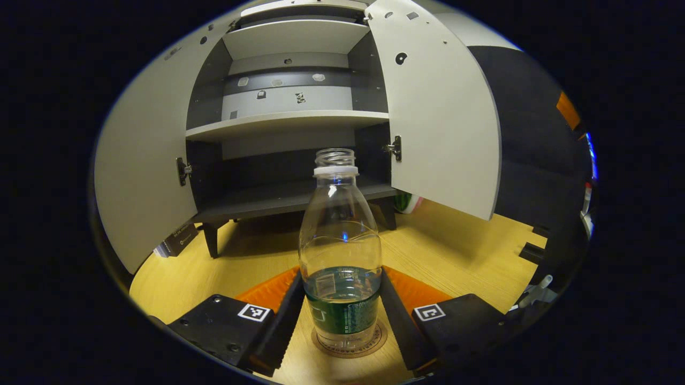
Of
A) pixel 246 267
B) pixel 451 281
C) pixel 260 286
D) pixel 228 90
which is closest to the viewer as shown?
pixel 260 286

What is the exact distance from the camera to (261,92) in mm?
471

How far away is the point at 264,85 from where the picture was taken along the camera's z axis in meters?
0.46

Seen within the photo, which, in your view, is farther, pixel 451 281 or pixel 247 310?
pixel 451 281

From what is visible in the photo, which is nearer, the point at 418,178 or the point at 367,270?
the point at 367,270

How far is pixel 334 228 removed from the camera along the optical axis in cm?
10.9

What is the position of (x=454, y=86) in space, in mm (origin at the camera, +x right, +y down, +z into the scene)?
(178, -195, 173)

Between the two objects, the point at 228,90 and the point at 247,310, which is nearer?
the point at 247,310

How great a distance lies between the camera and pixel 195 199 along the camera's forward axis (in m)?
0.26

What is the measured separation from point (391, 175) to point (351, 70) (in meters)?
0.53

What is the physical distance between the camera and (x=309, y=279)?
109mm

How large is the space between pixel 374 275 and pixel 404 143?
312 mm

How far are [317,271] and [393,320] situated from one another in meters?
0.07

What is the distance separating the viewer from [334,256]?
10.6 centimetres

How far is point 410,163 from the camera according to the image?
0.33 metres

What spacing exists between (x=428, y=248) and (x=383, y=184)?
216 millimetres

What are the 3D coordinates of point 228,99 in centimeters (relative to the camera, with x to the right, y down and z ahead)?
(-42.0, -39.9, 43.2)

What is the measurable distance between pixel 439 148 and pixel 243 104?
63.3 centimetres

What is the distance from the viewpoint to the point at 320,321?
104 millimetres

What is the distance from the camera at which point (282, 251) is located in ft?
1.22

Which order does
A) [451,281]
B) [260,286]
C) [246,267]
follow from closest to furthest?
[260,286], [451,281], [246,267]

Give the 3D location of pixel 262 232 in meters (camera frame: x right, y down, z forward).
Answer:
(-0.232, 0.127, 0.451)

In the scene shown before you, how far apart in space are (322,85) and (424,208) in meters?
0.66
